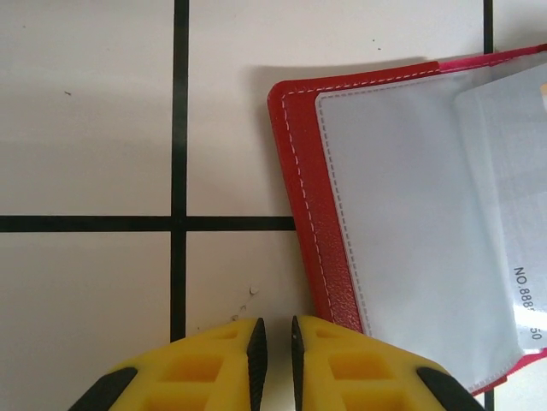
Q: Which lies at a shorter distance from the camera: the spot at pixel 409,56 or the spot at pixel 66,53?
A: The spot at pixel 66,53
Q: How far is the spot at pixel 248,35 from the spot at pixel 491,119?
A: 79 mm
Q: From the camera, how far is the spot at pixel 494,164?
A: 106 mm
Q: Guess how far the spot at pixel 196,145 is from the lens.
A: 90 mm
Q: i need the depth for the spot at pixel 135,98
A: 86 mm
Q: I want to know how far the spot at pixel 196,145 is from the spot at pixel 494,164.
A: 92 mm
